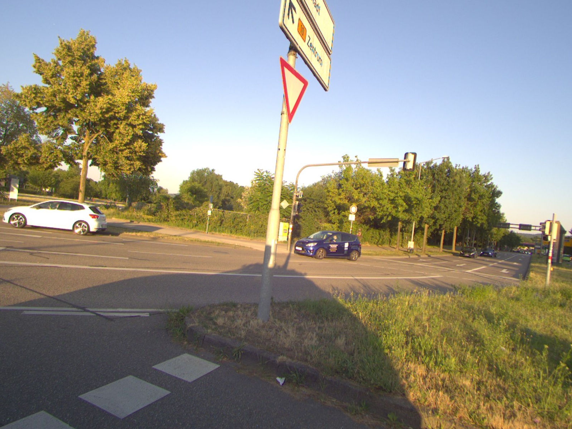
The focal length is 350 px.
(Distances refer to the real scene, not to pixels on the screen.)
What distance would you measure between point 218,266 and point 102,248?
4330 mm

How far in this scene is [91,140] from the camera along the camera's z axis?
20.0 m

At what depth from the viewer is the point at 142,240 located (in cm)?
1789

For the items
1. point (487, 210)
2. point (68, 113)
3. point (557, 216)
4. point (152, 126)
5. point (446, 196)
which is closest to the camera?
point (557, 216)

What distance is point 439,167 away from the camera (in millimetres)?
39628

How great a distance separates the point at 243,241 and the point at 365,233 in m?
19.8

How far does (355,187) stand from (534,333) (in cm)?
2852

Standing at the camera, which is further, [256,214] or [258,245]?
[256,214]

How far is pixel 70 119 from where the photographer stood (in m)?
19.3

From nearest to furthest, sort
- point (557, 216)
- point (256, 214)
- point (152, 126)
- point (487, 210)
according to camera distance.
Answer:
point (557, 216) → point (152, 126) → point (256, 214) → point (487, 210)

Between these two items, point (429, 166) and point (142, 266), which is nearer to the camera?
point (142, 266)

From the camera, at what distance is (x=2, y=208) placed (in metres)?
24.2

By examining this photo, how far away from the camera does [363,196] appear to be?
37.4 metres

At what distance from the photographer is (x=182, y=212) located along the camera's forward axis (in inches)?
1243

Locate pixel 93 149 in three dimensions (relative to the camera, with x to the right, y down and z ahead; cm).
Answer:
(-1083, -351, 1991)

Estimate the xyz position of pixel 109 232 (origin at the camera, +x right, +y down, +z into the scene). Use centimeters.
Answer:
(-844, 81, 1685)

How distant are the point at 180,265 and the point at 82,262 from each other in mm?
2564

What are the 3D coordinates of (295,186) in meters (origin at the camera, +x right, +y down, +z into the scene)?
(0.92, -2.53, 33.13)

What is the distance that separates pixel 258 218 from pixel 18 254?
2252cm

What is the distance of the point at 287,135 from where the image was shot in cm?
490

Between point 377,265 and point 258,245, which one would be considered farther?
point 258,245

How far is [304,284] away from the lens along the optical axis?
9623 mm

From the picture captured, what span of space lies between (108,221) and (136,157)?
6393 millimetres
